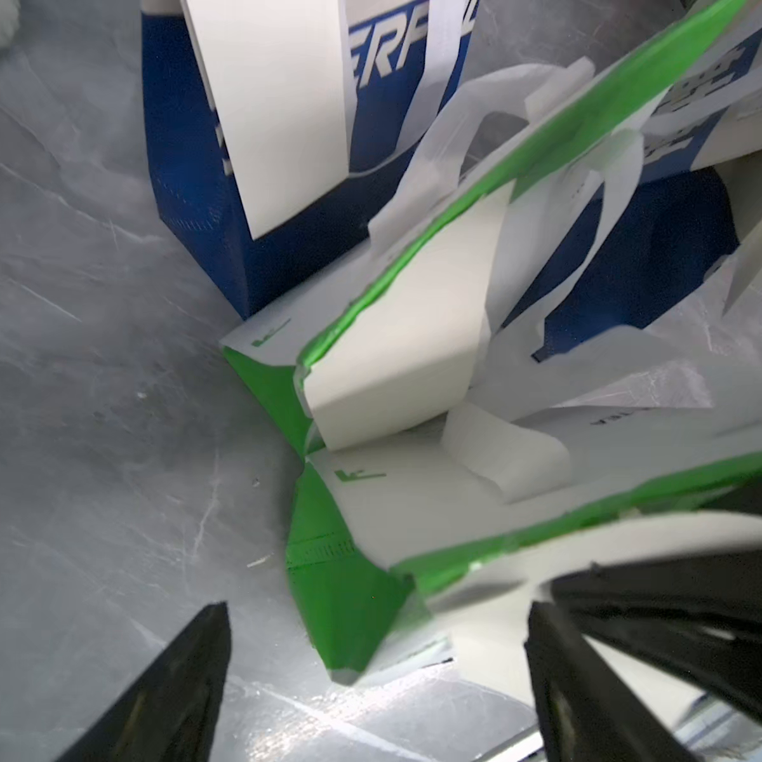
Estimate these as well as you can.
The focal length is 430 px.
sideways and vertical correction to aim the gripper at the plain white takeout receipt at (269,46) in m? left: 0.049 metres; up: 0.126 metres
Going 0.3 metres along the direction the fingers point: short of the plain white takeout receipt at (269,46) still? no
